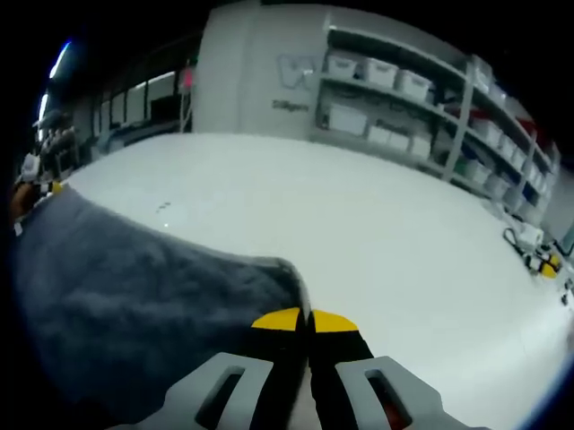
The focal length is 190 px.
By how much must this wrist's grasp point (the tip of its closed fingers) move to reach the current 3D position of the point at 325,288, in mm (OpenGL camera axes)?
(10, 3, -19)

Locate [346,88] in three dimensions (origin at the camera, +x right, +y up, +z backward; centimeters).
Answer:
(56.1, 157.0, -175.6)

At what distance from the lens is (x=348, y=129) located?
1739 mm

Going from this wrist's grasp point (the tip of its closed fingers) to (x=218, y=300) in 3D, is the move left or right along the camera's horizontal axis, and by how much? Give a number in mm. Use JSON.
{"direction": "left", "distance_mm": 65}

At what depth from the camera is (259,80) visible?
71.74 inches

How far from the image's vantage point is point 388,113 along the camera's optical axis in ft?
5.968

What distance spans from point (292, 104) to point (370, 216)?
7.312 feet

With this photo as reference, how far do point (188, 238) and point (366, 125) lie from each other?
2094 millimetres

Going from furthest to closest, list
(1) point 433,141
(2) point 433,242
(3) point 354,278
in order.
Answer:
(1) point 433,141 → (2) point 433,242 → (3) point 354,278

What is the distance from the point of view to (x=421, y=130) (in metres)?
1.810

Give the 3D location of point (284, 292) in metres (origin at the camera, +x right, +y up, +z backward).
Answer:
(-0.009, -0.049, -0.128)

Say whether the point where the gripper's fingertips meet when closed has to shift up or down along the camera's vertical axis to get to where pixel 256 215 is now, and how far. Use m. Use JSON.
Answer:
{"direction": "up", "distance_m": 0.065}

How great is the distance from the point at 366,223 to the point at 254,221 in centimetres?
14.1

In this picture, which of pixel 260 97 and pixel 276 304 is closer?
pixel 276 304

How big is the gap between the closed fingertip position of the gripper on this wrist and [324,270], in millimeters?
39

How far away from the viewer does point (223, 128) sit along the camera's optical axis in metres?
2.100

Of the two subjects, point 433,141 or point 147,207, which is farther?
point 433,141

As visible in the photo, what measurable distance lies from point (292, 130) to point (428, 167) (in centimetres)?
178.8

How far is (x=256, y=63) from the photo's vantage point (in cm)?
169.0

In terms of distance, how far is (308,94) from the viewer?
187.9cm

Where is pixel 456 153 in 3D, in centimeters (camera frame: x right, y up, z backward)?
(157.8, 69.9, -132.4)

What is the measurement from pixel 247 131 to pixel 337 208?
2367mm

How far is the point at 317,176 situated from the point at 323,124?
1803 mm

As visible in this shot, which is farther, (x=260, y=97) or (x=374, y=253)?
(x=260, y=97)

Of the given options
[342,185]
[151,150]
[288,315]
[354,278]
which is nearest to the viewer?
[288,315]

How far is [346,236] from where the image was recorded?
0.686 feet

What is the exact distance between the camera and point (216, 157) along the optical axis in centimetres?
40.2
